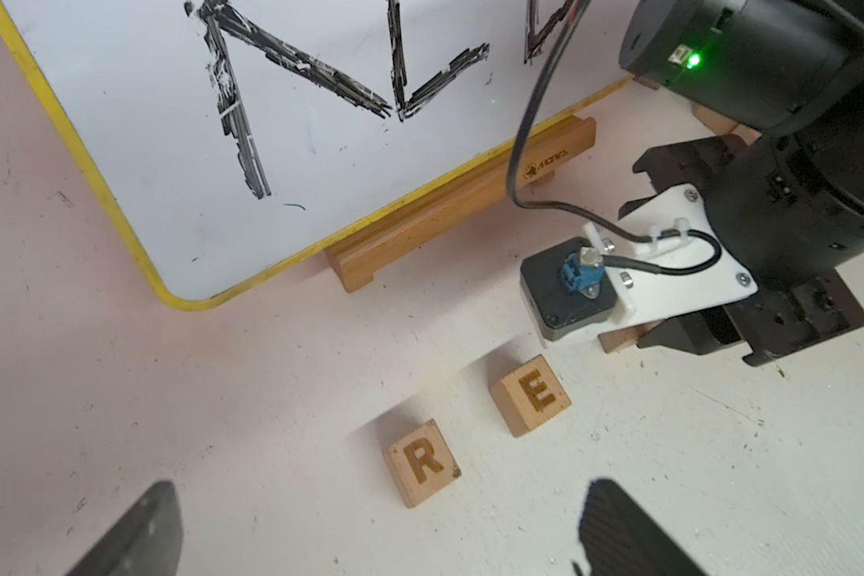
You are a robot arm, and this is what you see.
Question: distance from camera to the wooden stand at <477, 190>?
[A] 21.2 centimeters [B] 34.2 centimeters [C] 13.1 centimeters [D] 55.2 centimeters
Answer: B

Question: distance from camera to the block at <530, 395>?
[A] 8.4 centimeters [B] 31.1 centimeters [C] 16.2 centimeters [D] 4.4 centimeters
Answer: B

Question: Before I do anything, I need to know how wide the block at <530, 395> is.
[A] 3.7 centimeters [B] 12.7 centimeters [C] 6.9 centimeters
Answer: A

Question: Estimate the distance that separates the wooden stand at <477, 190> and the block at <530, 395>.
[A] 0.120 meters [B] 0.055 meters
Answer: A

